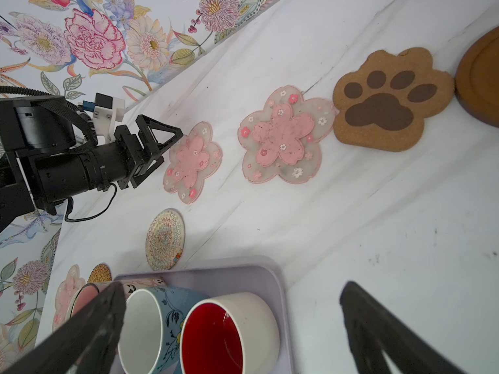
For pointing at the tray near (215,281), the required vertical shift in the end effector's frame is down.
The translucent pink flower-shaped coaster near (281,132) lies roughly 27.3 cm from the fingertips.
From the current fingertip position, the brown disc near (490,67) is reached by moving 25.3 cm to the right, 7.4 cm up and 16.5 cm forward.
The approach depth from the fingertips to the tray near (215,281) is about 15.6 cm.
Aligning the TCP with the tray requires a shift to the left.
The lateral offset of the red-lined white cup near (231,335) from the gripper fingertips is 0.3 cm to the right.
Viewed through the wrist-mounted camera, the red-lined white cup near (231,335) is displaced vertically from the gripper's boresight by 21.5 cm down.
